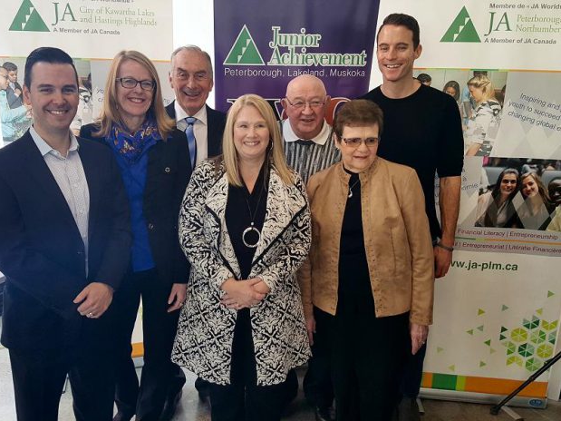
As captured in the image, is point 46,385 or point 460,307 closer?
point 46,385

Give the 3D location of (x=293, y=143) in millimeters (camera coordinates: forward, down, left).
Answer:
(2264, -341, -64)

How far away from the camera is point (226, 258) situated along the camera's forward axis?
1777mm

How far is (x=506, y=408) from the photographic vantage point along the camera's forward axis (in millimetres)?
2722

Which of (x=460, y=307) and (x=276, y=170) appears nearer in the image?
(x=276, y=170)

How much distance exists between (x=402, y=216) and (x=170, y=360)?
132cm

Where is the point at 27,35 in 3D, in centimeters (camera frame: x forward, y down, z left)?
(243, -97, 141)

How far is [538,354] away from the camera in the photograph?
270 cm

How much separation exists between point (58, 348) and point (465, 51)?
2.40 meters

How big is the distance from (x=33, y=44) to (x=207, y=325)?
188 cm

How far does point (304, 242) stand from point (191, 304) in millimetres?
560

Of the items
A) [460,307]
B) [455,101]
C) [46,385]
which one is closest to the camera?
[46,385]

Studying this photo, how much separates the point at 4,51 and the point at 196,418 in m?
2.34

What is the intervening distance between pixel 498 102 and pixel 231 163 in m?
1.54

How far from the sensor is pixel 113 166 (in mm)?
1813

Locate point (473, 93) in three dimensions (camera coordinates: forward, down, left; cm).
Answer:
(239, -63, -103)

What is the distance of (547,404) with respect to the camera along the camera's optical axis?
279cm

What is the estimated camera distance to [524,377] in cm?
275

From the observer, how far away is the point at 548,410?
272 cm

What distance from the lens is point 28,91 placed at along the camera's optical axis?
5.42ft

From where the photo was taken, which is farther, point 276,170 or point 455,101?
point 455,101

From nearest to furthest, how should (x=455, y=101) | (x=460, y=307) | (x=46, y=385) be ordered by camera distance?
(x=46, y=385)
(x=455, y=101)
(x=460, y=307)

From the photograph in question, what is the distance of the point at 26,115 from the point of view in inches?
100
